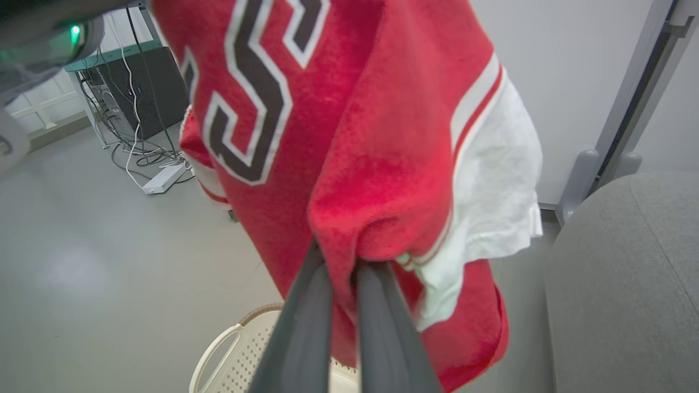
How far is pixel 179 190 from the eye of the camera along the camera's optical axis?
3.680 ft

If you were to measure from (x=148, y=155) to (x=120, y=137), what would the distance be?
18.47 inches

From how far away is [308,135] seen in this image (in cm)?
8.4

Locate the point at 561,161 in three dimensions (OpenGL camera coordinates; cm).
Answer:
(50.7, 7.8, -61.1)

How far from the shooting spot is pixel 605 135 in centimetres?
54.8

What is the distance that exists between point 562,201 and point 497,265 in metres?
0.240

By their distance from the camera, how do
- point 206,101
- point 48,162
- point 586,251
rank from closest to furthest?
point 206,101 → point 586,251 → point 48,162

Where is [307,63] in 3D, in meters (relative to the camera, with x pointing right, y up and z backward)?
(-0.011, 0.037, -0.075)

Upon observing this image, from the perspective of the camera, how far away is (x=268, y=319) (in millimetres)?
465

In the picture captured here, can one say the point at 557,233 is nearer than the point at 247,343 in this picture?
No

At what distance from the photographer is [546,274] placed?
468mm

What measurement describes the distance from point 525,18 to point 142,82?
206.4 cm

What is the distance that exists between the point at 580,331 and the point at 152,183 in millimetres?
1441

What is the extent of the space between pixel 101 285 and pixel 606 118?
1352 millimetres

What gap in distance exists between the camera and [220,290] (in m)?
0.689

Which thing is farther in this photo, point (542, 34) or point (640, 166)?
point (640, 166)

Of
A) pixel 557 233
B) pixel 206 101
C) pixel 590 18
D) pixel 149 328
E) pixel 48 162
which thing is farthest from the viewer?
pixel 48 162

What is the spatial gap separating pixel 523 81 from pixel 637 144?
285 mm

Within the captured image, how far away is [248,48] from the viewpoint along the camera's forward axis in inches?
2.85

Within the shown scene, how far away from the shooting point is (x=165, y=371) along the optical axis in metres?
0.541

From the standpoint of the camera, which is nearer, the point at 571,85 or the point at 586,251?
the point at 586,251

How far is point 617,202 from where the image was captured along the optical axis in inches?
13.31

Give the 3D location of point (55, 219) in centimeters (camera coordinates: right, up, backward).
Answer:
(-122.9, -10.5, -106.6)
